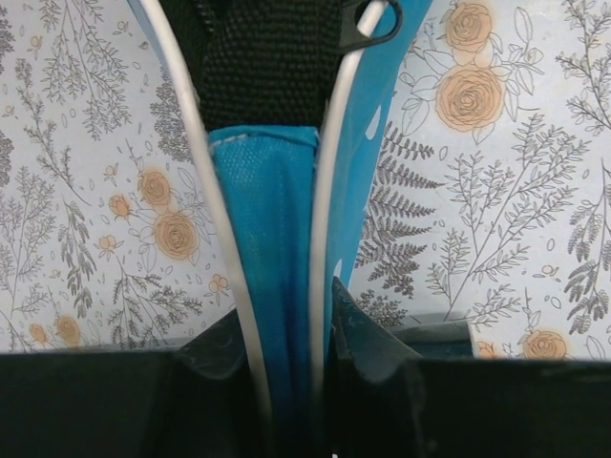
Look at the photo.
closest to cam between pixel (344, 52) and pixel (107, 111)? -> Should be pixel (344, 52).
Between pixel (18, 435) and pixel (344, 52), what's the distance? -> My estimate is 65 millimetres.
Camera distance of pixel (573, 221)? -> Approximately 252 millimetres.
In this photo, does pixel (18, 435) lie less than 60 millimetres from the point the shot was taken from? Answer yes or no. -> yes
